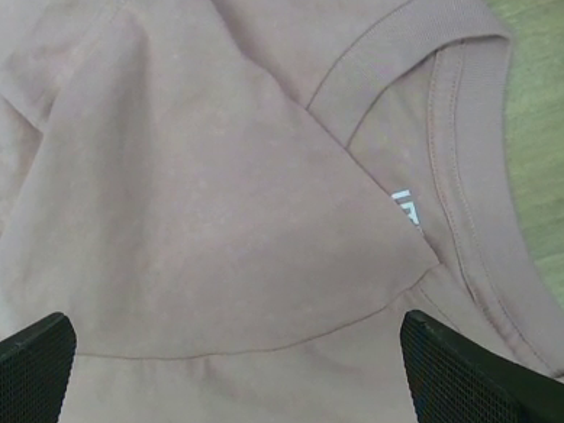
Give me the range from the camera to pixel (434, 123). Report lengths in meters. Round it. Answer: 0.23
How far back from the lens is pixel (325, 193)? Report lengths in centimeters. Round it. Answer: 24
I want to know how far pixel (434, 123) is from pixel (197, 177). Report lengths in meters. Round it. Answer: 0.10
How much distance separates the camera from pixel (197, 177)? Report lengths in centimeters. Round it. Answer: 25
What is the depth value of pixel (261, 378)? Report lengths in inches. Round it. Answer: 10
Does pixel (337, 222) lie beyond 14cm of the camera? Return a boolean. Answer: True
